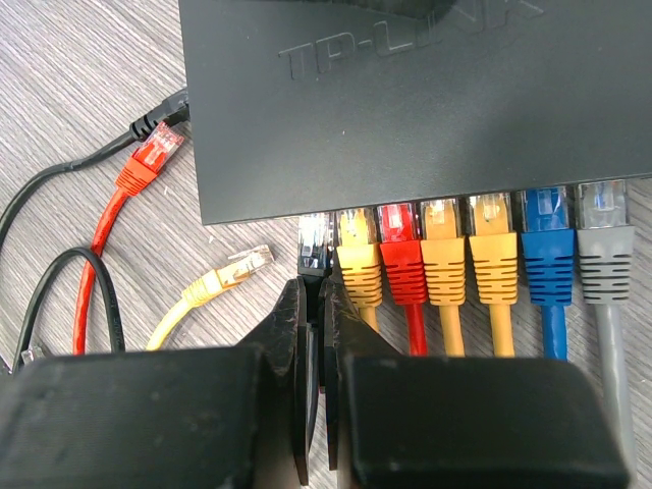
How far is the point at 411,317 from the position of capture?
137 millimetres

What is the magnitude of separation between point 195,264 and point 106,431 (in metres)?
0.162

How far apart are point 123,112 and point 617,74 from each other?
201 mm

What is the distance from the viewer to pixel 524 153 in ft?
0.349

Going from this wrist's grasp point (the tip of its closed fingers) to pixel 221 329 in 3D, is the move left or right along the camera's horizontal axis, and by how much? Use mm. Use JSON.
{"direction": "left", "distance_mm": 46}

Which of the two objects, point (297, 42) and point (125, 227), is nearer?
point (297, 42)

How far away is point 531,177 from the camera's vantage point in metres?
0.106

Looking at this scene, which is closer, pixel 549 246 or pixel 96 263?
pixel 549 246

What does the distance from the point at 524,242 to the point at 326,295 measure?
0.201ft

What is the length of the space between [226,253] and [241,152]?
0.178ft

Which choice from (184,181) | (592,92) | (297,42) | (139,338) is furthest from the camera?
(139,338)

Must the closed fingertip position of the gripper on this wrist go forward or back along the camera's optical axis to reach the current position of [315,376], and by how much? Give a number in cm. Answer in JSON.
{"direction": "back", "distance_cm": 3.4}

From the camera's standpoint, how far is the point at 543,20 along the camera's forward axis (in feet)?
0.334

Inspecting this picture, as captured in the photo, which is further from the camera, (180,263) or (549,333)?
(180,263)

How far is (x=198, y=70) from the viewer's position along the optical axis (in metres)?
0.146

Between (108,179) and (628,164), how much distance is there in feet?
0.709

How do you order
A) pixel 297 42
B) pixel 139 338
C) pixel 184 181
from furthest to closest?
1. pixel 139 338
2. pixel 184 181
3. pixel 297 42

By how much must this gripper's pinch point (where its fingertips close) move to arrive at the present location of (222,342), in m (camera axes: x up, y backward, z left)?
(-0.027, -0.034, 0.045)

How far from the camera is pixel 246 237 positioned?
0.568 ft

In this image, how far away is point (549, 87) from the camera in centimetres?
10.2

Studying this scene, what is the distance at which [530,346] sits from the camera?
131mm

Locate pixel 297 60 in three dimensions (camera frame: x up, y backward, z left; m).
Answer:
(0.060, -0.130, 0.010)

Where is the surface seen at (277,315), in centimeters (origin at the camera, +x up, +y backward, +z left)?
(-1.9, -10.7, 1.3)

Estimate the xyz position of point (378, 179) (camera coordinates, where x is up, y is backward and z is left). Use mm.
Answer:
(20, -123, -16)

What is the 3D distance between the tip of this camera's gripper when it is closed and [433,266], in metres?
0.044

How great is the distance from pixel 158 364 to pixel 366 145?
0.333 ft

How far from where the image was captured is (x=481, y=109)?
11.0 cm
